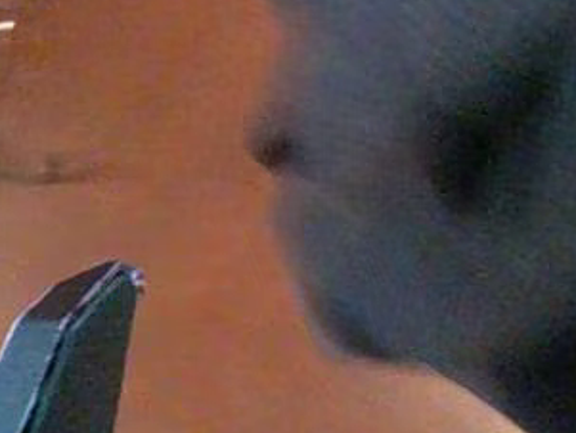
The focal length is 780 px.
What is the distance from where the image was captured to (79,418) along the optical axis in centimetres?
8.6

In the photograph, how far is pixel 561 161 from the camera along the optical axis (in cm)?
8.3

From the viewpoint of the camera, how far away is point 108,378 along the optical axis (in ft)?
0.32

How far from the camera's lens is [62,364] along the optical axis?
0.267 ft

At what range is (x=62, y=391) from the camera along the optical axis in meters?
0.08

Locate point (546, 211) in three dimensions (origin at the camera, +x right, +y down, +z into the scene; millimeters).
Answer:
(29, -1, 88)

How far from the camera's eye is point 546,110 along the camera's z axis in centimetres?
8.0

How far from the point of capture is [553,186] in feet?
0.28

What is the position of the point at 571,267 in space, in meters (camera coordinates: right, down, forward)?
(0.033, 0.006, 0.091)

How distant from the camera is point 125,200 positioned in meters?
0.35

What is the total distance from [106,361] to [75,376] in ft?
0.04

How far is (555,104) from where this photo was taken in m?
0.08

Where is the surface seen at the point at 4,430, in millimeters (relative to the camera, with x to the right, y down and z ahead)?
(-26, 20, 74)
